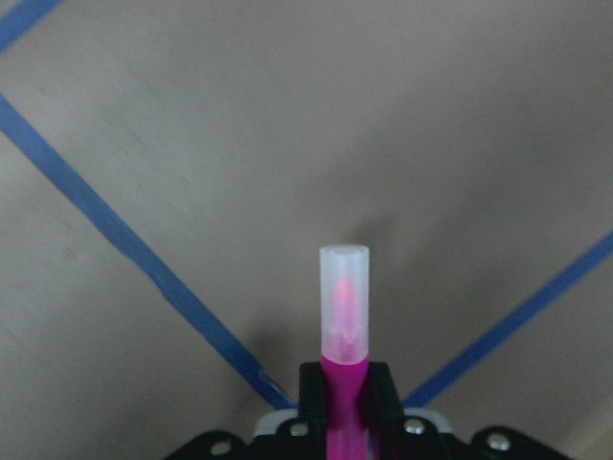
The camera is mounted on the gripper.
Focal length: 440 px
depth at the point at (85,257) - 7.6 inches.
the point at (269,386) depth value - 8.3 inches.
spatial distance the point at (132,365) to the point at (352,338) - 4.5 inches.
estimated depth of the point at (132,365) - 7.9 inches.
